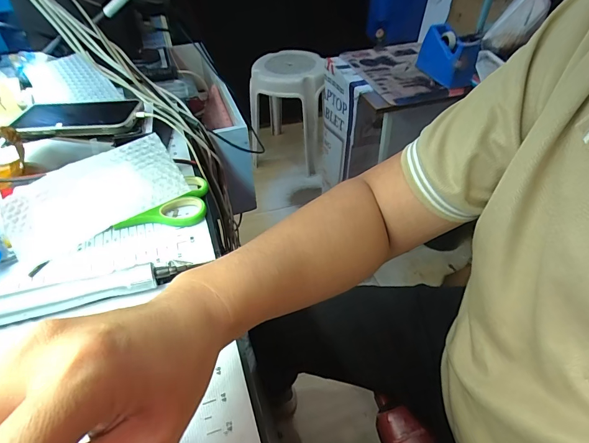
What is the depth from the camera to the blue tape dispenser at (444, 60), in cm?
77.8
